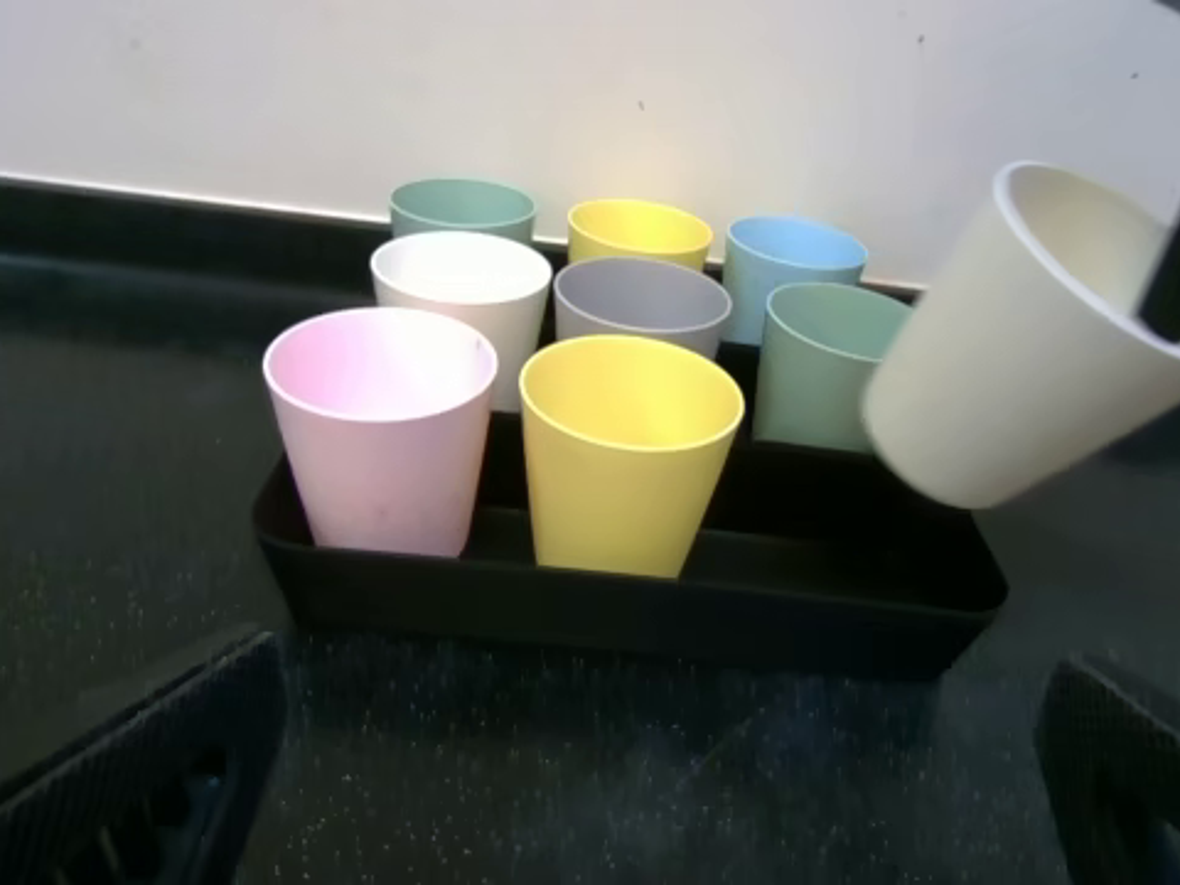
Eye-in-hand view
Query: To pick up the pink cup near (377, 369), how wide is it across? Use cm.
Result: 6.6
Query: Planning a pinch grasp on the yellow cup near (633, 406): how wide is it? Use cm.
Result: 6.2
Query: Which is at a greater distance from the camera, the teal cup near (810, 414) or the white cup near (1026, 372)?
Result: teal cup
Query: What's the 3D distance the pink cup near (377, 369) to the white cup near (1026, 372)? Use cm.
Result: 21.7
